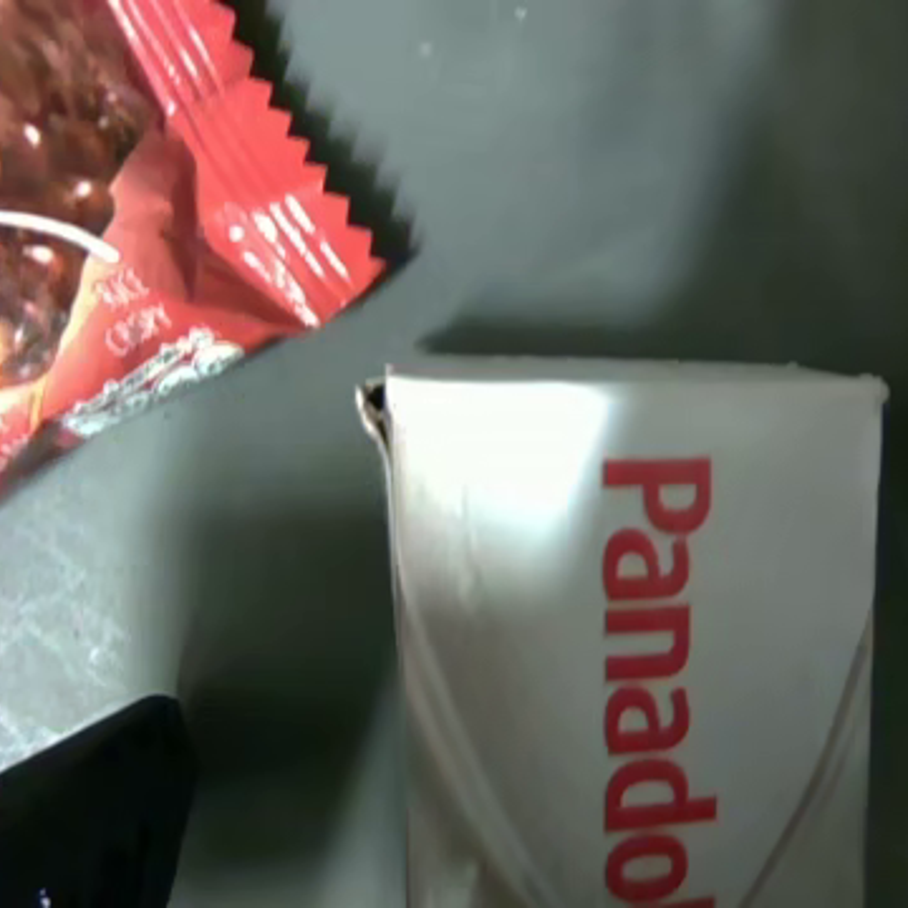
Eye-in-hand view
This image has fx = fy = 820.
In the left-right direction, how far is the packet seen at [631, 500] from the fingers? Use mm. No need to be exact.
Should be 6 mm right.

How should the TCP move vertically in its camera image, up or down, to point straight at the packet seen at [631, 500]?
Should be up.

